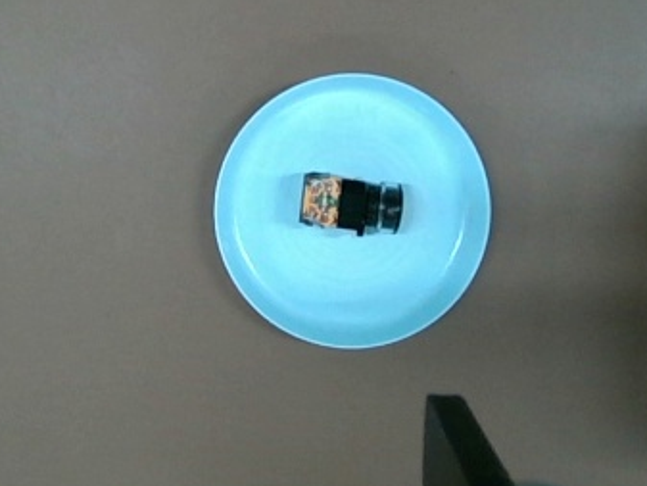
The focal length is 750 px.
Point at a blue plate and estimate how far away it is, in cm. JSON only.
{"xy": [342, 289], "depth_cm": 51.9}
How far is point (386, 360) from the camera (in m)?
0.52
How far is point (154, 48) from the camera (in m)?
0.52
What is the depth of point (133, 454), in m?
0.53
